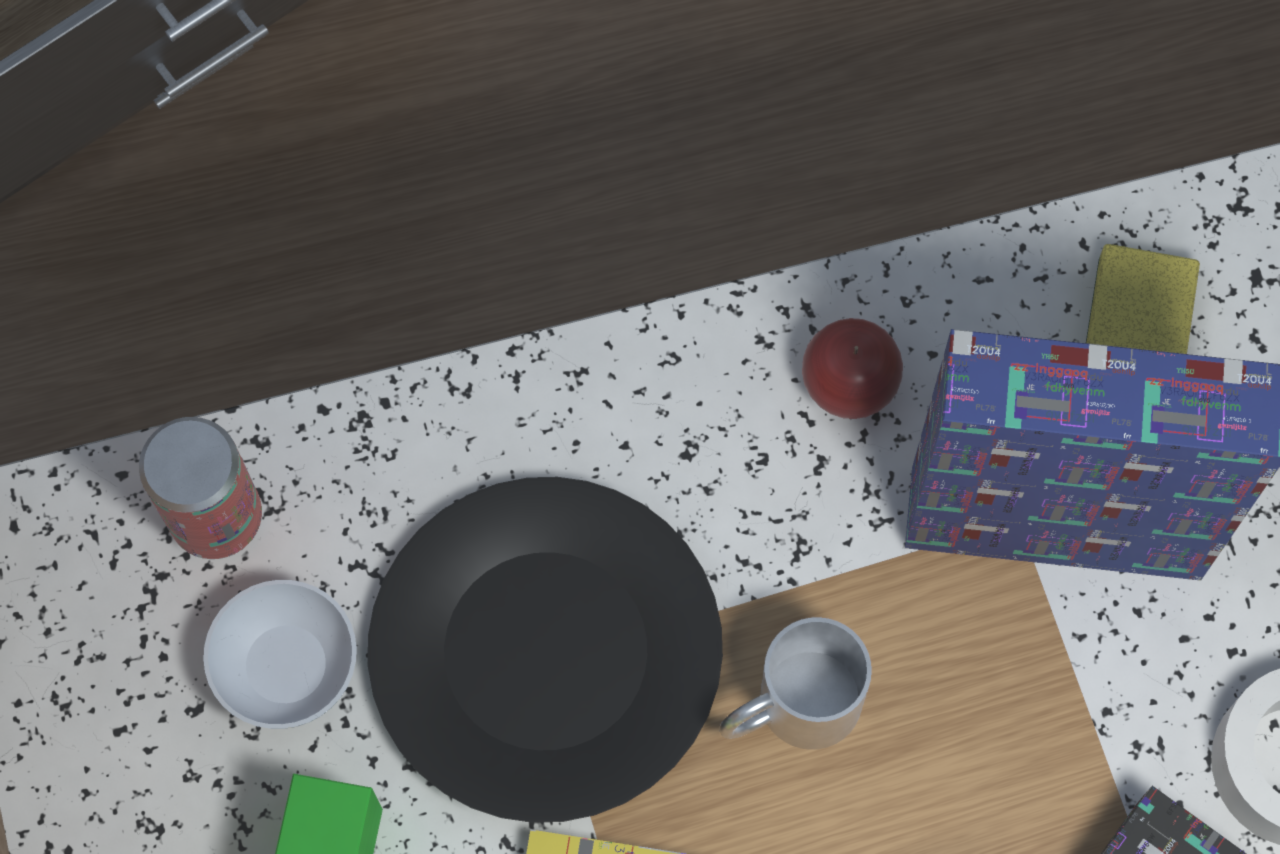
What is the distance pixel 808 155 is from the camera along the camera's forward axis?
2919 mm

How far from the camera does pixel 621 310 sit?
2.00 meters

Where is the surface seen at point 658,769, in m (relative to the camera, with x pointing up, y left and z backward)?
(-0.230, -0.012, -1.881)

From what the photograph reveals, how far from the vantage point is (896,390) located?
1.94m

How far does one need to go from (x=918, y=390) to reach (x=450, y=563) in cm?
35.3

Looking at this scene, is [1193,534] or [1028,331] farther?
[1028,331]

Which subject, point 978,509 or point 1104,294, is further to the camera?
point 1104,294

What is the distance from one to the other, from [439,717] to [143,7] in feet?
2.83

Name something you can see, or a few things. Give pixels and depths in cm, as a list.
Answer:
- plate (545, 649): 191.9 cm
- can (200, 487): 183.4 cm

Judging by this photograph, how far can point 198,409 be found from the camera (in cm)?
283.5

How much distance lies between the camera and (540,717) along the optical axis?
6.246 ft

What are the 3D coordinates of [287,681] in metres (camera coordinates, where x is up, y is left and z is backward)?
(-0.174, 0.241, -1.913)

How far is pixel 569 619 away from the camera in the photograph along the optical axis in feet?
6.32

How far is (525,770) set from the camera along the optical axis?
188.7cm

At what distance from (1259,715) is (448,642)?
54.8cm

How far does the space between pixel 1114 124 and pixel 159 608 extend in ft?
4.49

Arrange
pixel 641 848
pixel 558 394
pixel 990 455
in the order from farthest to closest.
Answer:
pixel 558 394 > pixel 641 848 > pixel 990 455

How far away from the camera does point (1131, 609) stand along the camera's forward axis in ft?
6.33
